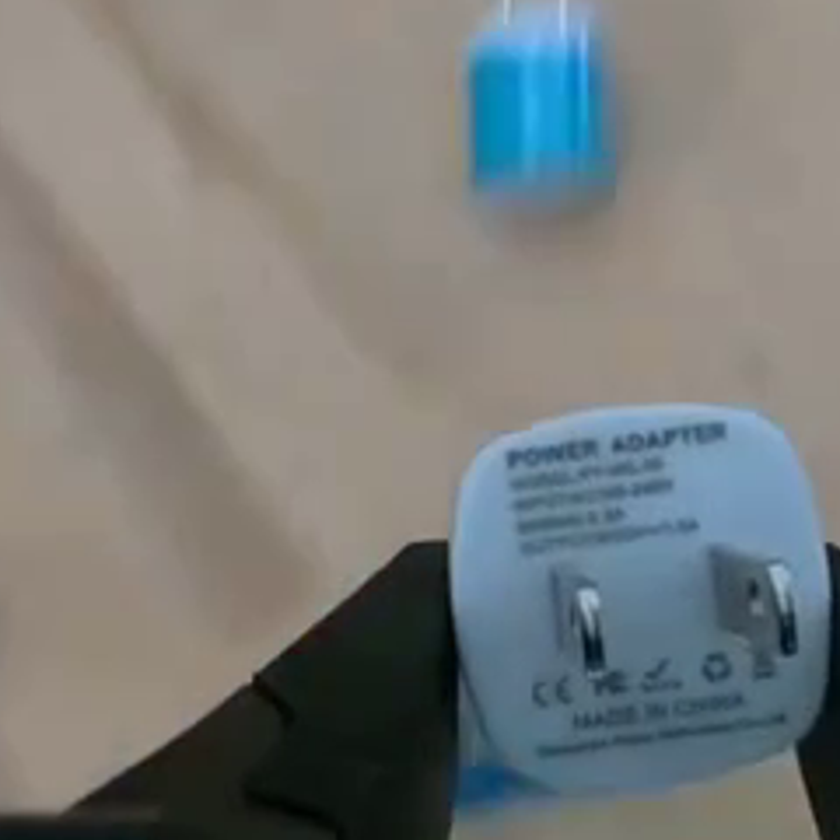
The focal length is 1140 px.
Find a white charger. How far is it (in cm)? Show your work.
Pixel: (638, 568)
Endpoints: (640, 407), (640, 789)
Size in pixels = 789 - 407 = 382 px
Real size ≈ 3.0 cm
Depth = focal length · real size / size in pixels = 1140 · 3.0 / 382 = 9.0 cm
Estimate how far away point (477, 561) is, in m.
0.09
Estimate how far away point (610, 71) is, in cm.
25.9
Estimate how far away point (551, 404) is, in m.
0.26
